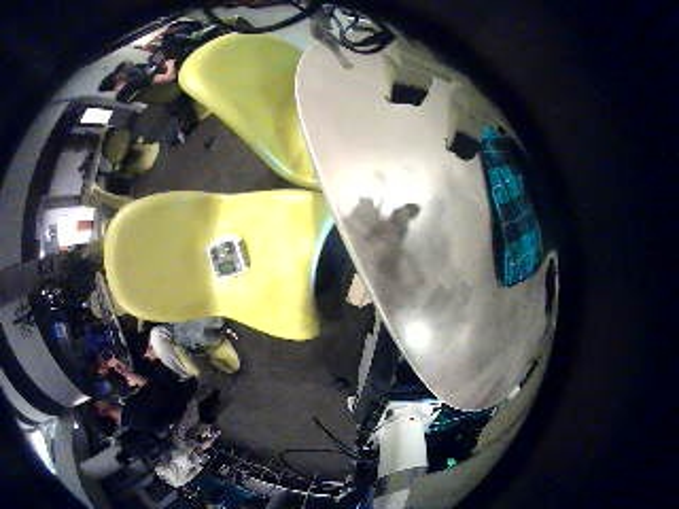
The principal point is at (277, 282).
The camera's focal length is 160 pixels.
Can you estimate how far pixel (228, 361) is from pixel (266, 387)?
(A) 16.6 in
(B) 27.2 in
(A)
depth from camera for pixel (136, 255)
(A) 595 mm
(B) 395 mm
(B)
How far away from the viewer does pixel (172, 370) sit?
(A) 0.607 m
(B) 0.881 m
(B)
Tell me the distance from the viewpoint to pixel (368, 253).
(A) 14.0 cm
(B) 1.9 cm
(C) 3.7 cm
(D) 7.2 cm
(A)
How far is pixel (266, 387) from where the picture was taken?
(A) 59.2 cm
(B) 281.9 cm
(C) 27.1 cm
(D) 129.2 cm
(D)
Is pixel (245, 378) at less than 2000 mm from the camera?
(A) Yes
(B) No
(A)
